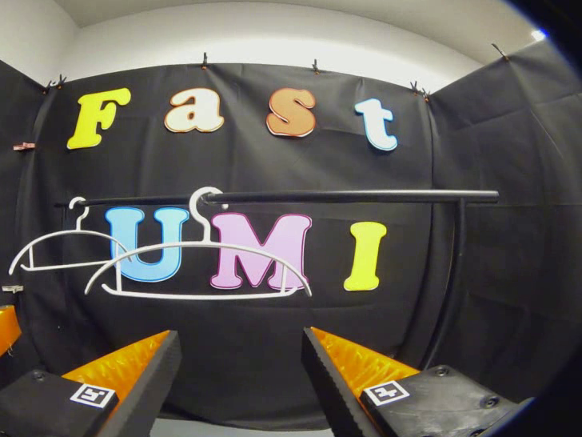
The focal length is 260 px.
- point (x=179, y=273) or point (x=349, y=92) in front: point (x=179, y=273)
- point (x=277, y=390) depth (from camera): 34.8 in
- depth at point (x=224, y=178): 34.7 in
